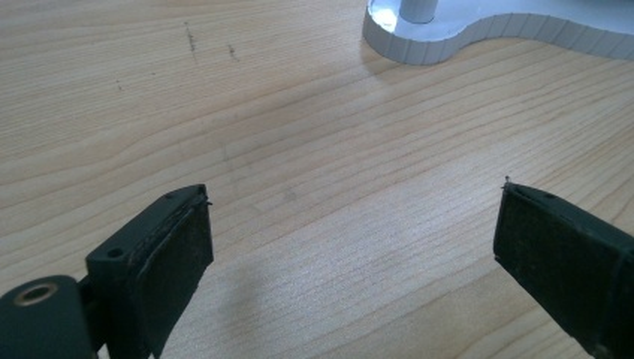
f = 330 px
### I need to know which of pixel x=589, y=132 and pixel x=208, y=332 is farther from the camera. Format: JSON
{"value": "pixel x=589, y=132"}

### I need to know which of pixel x=543, y=234 and pixel x=386, y=93 is farther from the camera. Format: JSON
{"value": "pixel x=386, y=93"}

### I need to know which of pixel x=600, y=329 and pixel x=211, y=174 is farther from the camera. Format: JSON
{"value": "pixel x=211, y=174"}

### What's the depth to pixel x=229, y=195 (cm)? Format: JSON
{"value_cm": 14.1}

### How far is pixel x=543, y=234 to pixel x=229, y=195 (cm)? Format: JSON
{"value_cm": 11.2}

